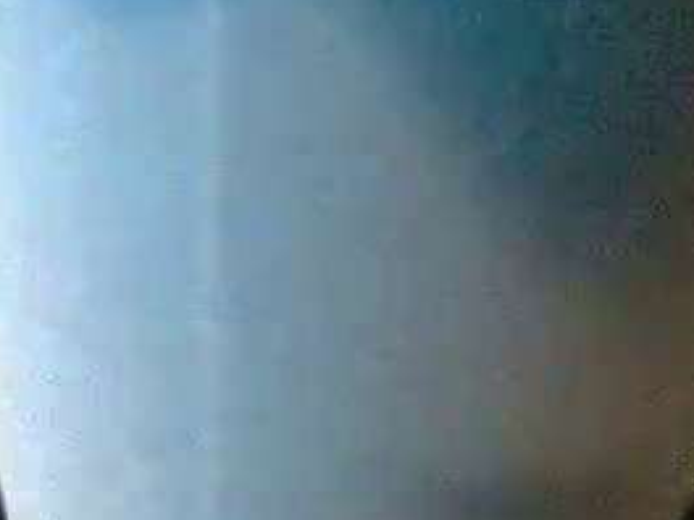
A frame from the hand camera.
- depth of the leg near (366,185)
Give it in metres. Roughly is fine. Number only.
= 0.04
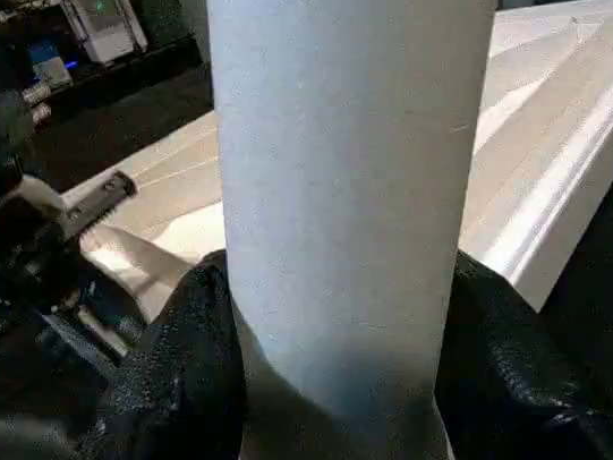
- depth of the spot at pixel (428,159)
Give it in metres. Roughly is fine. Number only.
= 0.06
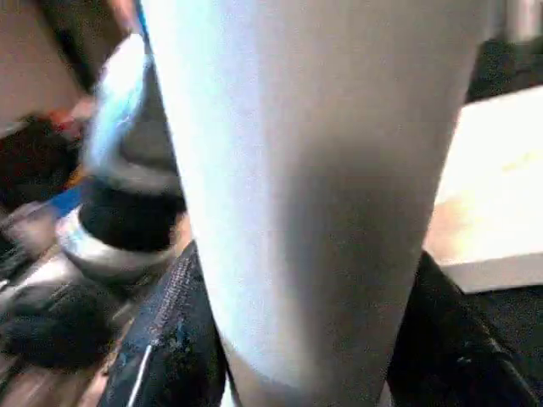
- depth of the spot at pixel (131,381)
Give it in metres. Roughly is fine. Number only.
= 0.06
